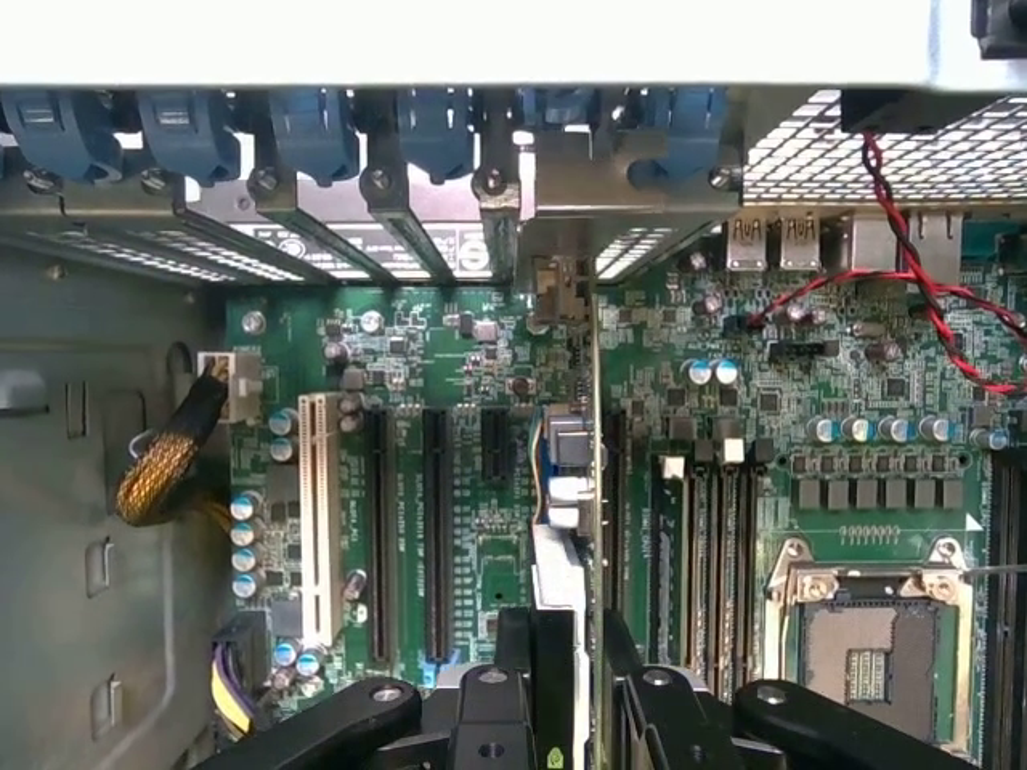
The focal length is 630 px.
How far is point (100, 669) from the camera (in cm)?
16.6
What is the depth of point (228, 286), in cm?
21.7
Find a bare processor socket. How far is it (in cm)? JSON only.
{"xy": [875, 644], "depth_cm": 22.8}
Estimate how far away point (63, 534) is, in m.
0.153
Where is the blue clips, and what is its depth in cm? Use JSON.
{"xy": [307, 130], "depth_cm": 10.0}
